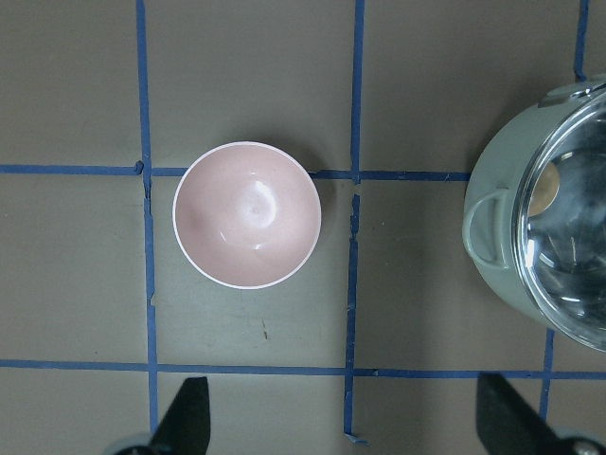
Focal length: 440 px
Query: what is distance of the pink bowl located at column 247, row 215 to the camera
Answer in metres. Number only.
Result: 0.501
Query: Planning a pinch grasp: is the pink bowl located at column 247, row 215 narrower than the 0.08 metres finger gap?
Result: no
